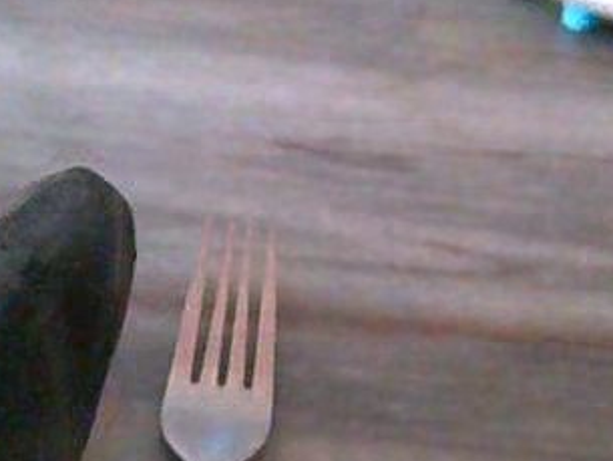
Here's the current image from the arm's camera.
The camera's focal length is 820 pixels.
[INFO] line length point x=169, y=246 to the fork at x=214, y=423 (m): 0.057
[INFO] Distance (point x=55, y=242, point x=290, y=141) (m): 0.183
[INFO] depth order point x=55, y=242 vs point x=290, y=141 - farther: point x=290, y=141
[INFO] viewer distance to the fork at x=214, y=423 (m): 0.173
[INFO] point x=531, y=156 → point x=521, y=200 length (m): 0.029
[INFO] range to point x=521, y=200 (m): 0.252
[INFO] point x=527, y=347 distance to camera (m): 0.205
